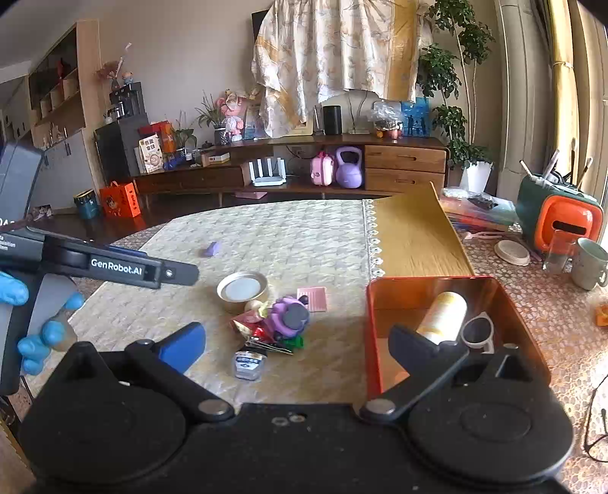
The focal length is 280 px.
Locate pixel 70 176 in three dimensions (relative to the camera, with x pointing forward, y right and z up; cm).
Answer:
(245.6, -273.0, 99.1)

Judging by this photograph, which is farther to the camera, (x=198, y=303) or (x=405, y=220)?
(x=405, y=220)

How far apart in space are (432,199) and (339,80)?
54.75 inches

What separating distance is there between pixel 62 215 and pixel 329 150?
3.46m

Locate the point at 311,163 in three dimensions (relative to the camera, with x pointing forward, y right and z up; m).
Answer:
(1.730, 0.084, 0.605)

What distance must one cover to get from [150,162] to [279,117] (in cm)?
121.3

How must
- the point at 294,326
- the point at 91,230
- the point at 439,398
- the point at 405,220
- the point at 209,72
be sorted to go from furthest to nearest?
the point at 91,230 → the point at 209,72 → the point at 405,220 → the point at 294,326 → the point at 439,398

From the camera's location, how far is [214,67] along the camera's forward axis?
1780 mm

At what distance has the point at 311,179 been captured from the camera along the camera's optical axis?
1906 mm

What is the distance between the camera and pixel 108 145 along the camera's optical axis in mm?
2077

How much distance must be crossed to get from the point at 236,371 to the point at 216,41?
92.24 inches

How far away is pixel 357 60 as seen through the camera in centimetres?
143.3

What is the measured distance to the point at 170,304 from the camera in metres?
0.42

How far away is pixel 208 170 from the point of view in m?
1.93

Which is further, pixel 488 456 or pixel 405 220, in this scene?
pixel 405 220

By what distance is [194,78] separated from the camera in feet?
6.13

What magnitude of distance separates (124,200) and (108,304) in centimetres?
218.8

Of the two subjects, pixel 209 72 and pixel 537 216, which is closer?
pixel 537 216

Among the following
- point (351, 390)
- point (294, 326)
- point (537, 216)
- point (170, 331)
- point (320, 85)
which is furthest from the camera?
point (320, 85)

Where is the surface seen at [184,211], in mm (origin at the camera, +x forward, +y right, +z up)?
(2093, -904, 375)

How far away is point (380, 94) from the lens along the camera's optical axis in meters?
1.51

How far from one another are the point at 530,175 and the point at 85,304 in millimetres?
933

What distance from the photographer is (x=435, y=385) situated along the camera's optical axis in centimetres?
6.3
